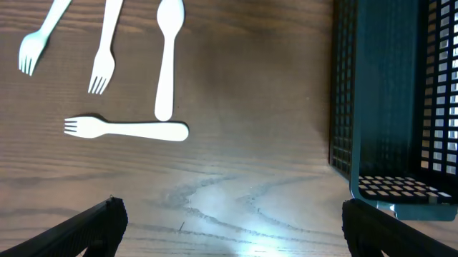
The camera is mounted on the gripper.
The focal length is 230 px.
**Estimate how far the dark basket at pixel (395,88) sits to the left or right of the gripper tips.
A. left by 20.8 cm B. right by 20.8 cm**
B

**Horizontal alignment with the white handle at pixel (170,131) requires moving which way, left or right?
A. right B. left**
B

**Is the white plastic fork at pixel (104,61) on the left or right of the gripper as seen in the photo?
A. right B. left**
B

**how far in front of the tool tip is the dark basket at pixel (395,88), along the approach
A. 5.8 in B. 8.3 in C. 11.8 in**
B

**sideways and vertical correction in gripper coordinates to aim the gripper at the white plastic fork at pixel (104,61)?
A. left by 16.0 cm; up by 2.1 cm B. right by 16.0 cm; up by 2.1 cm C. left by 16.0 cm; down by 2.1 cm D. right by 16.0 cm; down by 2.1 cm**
A

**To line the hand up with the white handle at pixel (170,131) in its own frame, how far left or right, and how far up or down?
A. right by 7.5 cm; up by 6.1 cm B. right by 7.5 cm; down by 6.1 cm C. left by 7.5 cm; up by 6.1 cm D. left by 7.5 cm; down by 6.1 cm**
D

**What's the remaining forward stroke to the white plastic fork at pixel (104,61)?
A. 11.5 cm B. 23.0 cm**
B

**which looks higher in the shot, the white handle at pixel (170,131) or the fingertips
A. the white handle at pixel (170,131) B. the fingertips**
A

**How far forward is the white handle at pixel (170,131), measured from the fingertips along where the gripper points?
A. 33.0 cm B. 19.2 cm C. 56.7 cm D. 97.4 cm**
B

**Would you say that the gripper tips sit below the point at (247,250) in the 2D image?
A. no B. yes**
A

